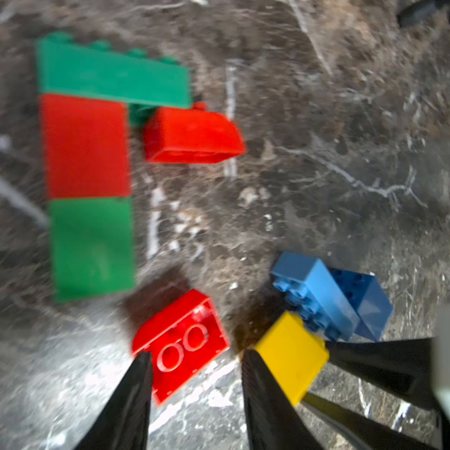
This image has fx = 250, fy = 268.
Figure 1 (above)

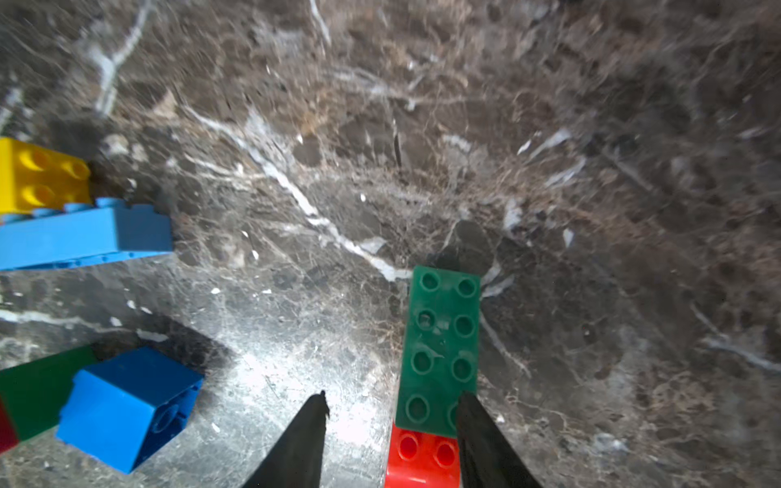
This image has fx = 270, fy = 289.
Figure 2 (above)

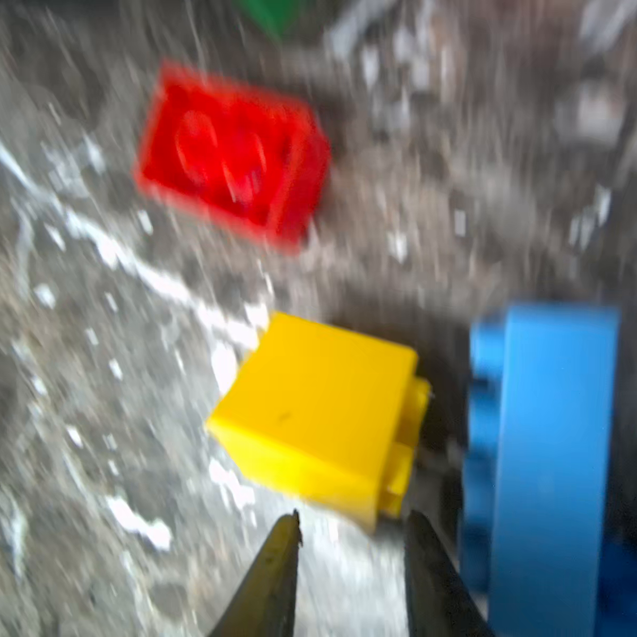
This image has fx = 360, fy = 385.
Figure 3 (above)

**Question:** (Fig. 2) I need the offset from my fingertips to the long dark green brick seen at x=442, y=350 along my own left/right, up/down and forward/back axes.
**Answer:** 2.2 centimetres to the right, then 0.2 centimetres up, then 2.3 centimetres forward

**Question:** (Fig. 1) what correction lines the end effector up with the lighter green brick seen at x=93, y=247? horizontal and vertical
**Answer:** 4.1 centimetres to the left, then 3.1 centimetres up

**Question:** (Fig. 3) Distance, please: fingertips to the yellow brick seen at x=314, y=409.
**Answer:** Approximately 4.0 centimetres

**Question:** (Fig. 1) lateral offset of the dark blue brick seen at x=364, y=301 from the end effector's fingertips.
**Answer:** 12.7 centimetres to the right

